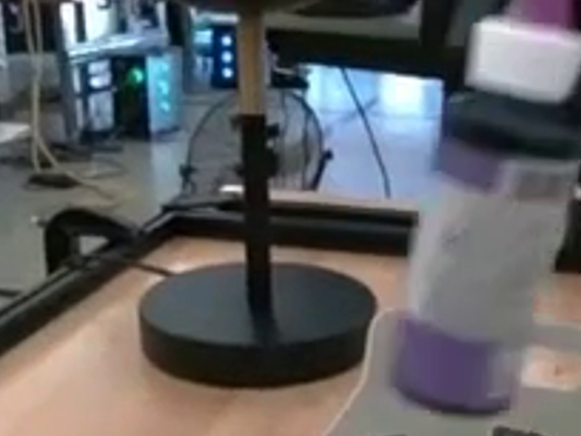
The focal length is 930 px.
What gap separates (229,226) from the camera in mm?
797

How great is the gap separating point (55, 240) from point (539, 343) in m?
0.475

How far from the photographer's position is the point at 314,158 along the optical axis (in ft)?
11.264

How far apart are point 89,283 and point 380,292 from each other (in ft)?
0.696

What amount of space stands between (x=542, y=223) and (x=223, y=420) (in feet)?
1.039

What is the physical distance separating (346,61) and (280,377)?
809mm

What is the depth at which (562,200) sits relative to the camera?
21.5 centimetres

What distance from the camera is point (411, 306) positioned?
0.223 meters

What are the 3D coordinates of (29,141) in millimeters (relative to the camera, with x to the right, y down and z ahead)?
(-1229, -355, 4530)

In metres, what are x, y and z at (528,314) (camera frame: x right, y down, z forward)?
(0.059, 0.024, 0.224)

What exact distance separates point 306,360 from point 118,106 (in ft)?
14.743

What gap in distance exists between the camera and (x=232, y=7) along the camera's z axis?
0.512 m

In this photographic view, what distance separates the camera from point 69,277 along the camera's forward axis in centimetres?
67.2

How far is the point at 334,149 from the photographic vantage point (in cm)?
349.3

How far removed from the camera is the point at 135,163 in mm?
4265

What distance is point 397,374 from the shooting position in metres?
0.228

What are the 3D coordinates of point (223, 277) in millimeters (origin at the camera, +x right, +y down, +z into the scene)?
(-45, 42, 639)
